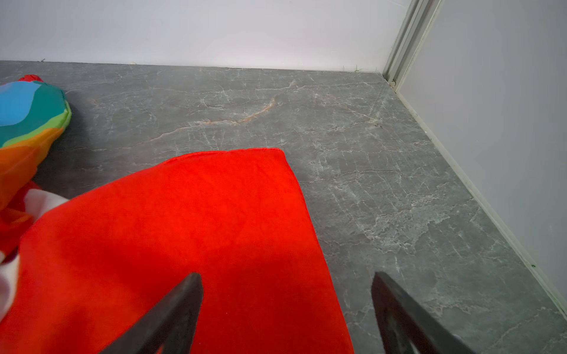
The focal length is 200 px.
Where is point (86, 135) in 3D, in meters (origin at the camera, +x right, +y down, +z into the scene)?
(-0.240, -0.040, 0.238)

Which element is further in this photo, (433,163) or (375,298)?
(433,163)

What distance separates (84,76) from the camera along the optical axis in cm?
31.9

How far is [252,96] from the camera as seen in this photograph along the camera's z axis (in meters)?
0.316

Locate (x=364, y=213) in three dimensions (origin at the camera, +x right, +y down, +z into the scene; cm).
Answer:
(7.9, 4.0, 20.1)

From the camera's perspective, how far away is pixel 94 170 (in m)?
0.206

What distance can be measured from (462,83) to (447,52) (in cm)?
6.1

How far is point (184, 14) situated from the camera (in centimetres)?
33.6

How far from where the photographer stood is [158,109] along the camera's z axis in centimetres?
27.8

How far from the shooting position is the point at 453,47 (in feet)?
0.998

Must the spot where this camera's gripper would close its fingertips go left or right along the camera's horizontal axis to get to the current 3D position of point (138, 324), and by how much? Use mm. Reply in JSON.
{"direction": "left", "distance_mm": 45}

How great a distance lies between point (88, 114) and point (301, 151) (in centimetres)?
28.4

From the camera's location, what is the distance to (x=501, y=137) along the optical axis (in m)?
0.236

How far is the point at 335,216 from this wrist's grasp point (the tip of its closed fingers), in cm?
11.4

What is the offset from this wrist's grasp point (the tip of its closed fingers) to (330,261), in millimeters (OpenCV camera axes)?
(39, 22, 75)

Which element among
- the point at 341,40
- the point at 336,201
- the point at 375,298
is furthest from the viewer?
the point at 341,40

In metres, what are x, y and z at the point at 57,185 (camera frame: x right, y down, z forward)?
(-0.222, 0.014, 0.192)

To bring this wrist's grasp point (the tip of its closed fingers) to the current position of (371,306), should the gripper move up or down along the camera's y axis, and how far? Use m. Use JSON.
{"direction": "down", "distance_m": 0.047}

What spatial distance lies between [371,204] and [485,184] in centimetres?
15.8

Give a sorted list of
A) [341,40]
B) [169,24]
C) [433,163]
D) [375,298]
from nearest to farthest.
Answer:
[375,298]
[433,163]
[169,24]
[341,40]

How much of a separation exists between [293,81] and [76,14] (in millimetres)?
369

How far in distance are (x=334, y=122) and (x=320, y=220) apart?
0.493ft

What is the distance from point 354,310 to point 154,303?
0.133 meters

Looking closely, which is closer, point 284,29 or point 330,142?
point 330,142

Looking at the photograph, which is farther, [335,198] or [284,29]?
[284,29]

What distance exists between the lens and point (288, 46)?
0.386 m

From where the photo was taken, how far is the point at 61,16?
0.326 m
